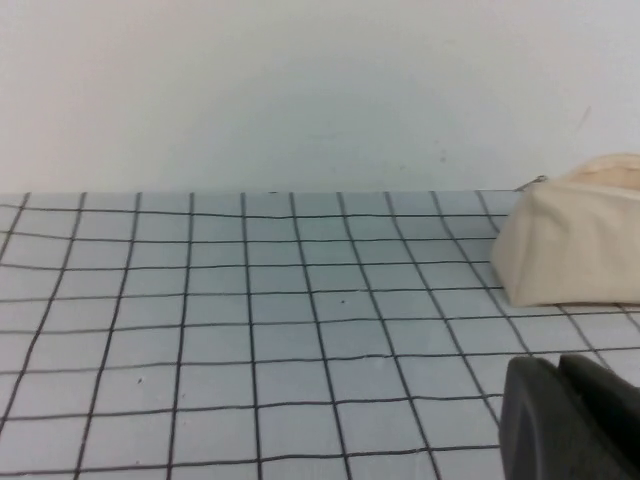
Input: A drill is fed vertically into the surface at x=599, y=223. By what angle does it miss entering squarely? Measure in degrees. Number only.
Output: 80
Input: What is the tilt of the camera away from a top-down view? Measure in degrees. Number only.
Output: 59
